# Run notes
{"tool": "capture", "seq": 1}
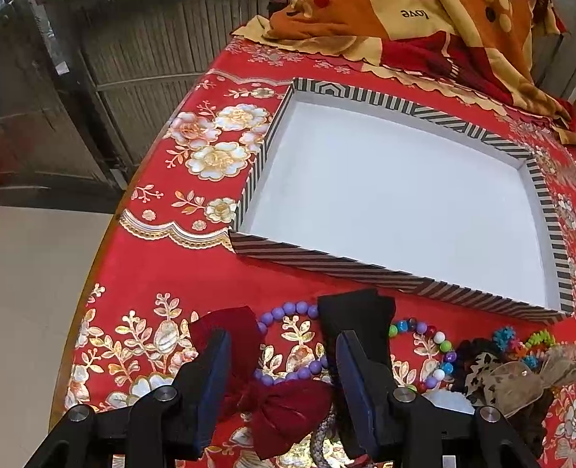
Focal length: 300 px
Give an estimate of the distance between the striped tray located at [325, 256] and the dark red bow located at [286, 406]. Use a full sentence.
The 3D distance between the striped tray located at [325, 256] and the dark red bow located at [286, 406] comes to 0.104 metres.
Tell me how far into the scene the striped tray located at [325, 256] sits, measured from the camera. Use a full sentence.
Looking through the camera, the striped tray located at [325, 256] is about 0.204 metres away.
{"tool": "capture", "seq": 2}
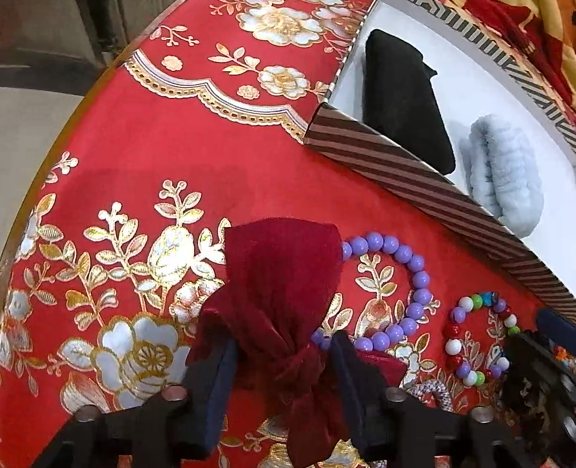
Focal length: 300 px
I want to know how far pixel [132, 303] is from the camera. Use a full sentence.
Seen from the camera, pixel [132, 303] lies at a depth of 0.118 metres.
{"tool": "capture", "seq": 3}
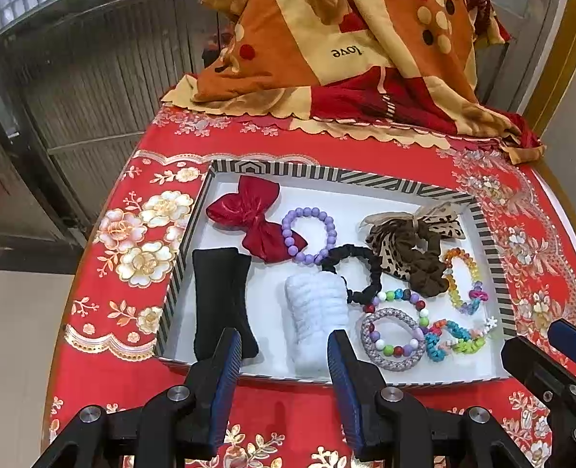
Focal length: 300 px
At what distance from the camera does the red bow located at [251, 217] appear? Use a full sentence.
The depth of the red bow located at [251, 217] is 0.296 metres.
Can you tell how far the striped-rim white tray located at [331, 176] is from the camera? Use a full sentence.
The depth of the striped-rim white tray located at [331, 176] is 0.338 metres.
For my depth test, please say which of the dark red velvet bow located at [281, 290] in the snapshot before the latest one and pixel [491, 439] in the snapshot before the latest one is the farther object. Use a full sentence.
In terms of distance to the camera, between the dark red velvet bow located at [281, 290] in the snapshot before the latest one and pixel [491, 439] in the snapshot before the latest one the larger belongs to the dark red velvet bow located at [281, 290] in the snapshot before the latest one.
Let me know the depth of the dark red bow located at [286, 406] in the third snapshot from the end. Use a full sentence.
The z-distance from the camera to the dark red bow located at [286, 406] in the third snapshot from the end is 0.168 metres.
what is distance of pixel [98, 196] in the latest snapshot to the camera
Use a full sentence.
The range from the camera to pixel [98, 196] in the latest snapshot is 1.017 metres.
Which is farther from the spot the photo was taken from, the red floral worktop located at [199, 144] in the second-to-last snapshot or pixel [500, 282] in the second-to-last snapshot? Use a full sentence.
For the red floral worktop located at [199, 144] in the second-to-last snapshot versus pixel [500, 282] in the second-to-last snapshot, the deeper object is pixel [500, 282] in the second-to-last snapshot.
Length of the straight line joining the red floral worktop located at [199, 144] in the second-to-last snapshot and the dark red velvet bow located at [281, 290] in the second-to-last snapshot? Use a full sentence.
The vector from the red floral worktop located at [199, 144] in the second-to-last snapshot to the dark red velvet bow located at [281, 290] in the second-to-last snapshot has a length of 0.088 metres.
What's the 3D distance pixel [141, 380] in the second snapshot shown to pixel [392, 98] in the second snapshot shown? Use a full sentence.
Taking depth into account, pixel [141, 380] in the second snapshot shown and pixel [392, 98] in the second snapshot shown are 0.180 metres apart.
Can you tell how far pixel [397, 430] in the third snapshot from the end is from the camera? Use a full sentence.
The depth of pixel [397, 430] in the third snapshot from the end is 0.062 metres.
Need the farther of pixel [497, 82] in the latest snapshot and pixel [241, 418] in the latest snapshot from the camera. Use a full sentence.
Out of pixel [497, 82] in the latest snapshot and pixel [241, 418] in the latest snapshot, the one further from the camera is pixel [497, 82] in the latest snapshot.
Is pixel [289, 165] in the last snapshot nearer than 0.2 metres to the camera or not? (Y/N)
N
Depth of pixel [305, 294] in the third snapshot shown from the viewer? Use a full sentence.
Measured from the camera, pixel [305, 294] in the third snapshot shown is 0.232 metres away.
